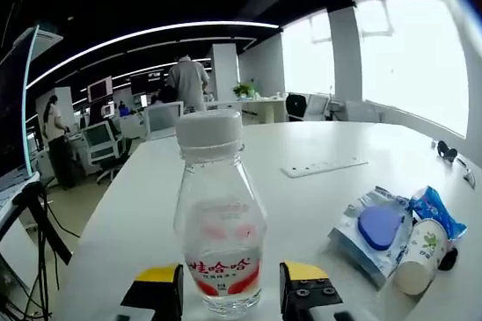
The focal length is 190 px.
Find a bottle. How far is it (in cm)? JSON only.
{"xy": [219, 221], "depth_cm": 9.1}
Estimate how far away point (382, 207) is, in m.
0.240
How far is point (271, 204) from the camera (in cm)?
31.4
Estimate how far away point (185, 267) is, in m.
0.213
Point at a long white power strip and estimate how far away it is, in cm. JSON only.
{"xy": [303, 170], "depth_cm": 41.7}
